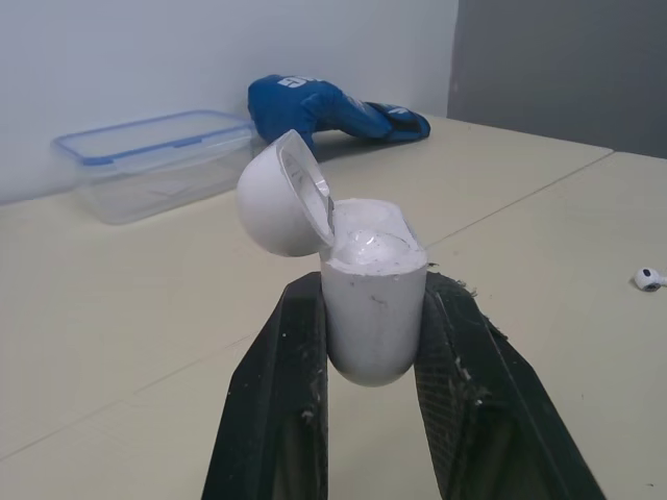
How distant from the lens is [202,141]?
0.452 metres

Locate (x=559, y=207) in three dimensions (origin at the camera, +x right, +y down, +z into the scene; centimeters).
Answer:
(23.1, -4.3, 42.0)

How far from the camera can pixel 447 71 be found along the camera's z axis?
871 mm

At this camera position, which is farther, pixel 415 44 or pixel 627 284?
pixel 415 44

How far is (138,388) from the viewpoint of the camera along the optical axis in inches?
9.22

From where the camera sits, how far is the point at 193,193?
1.546ft

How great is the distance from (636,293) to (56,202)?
1.944 ft

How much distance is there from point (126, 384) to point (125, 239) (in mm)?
209

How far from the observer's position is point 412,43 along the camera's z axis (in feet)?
2.585

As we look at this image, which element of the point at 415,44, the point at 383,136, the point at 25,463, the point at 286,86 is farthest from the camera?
the point at 415,44

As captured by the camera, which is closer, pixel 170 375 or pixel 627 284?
pixel 170 375

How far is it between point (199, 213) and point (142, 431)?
0.283 m

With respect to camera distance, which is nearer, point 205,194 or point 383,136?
point 205,194

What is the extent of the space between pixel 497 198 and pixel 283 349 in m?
0.430

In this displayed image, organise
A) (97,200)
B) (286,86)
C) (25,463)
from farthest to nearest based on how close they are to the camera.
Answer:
(286,86) > (97,200) > (25,463)

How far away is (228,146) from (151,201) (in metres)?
0.109

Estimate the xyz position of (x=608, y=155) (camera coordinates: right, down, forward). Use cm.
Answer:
(38.1, -13.1, 56.6)

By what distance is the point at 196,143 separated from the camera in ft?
1.467

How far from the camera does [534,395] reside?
0.203 ft

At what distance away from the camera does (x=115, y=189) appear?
409 mm

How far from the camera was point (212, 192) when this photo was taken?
0.489 meters

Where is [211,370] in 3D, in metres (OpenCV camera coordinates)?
(-0.074, 0.072, 0.244)
